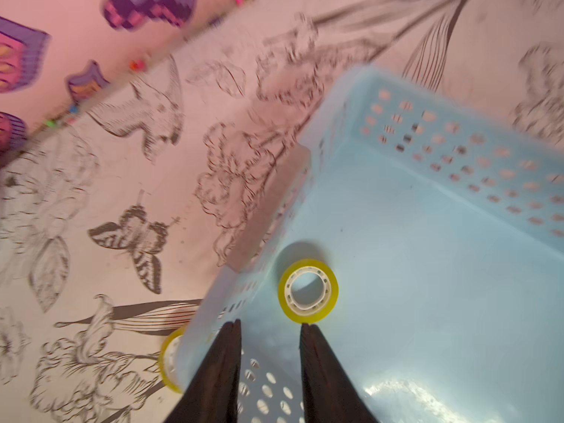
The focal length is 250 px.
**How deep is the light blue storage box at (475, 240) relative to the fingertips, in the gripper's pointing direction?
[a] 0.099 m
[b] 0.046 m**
a

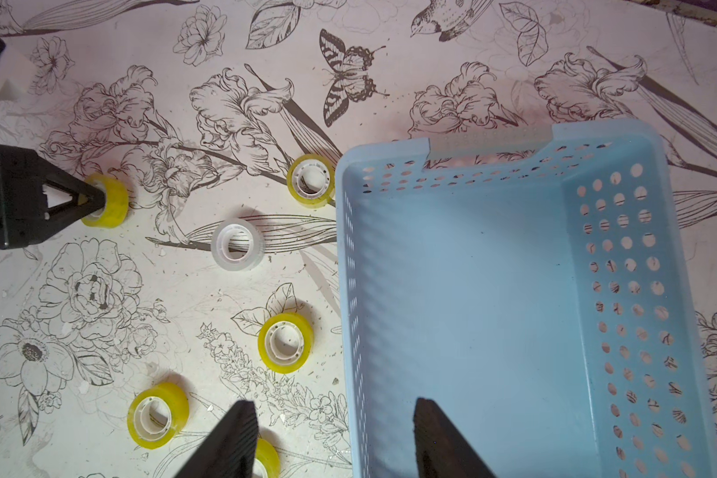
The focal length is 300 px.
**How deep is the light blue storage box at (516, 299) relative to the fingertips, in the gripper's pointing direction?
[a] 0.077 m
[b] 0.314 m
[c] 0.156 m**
c

